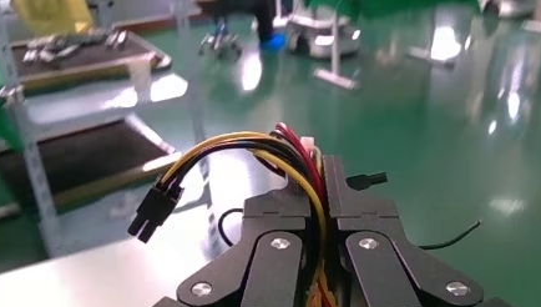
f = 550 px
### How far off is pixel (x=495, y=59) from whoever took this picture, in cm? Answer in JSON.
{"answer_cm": 418.6}

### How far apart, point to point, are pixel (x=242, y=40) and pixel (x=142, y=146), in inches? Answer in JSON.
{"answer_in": 136.8}

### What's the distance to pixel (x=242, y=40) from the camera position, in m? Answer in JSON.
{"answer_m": 5.233}

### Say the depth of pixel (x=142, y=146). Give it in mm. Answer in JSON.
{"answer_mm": 1927}

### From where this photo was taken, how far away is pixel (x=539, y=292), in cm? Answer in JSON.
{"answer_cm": 179.1}

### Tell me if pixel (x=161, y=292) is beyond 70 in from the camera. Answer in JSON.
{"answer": false}

